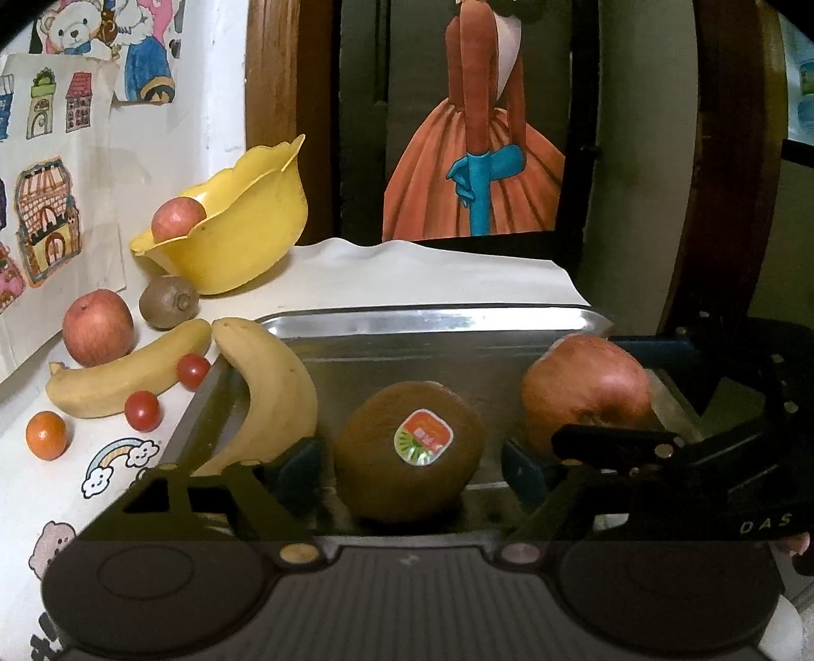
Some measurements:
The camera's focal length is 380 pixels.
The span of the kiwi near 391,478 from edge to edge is 50 mm.
